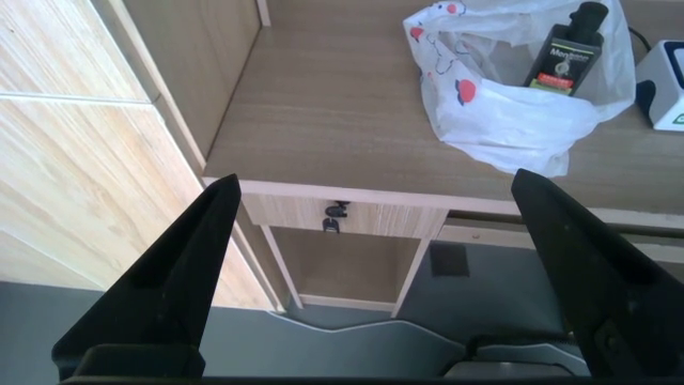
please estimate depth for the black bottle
About 42.3 centimetres
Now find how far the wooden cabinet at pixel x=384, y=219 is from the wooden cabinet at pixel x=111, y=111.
About 34.8 centimetres
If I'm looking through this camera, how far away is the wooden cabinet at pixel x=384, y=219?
About 50.0 centimetres
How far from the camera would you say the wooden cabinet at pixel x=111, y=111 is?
About 35.3 centimetres
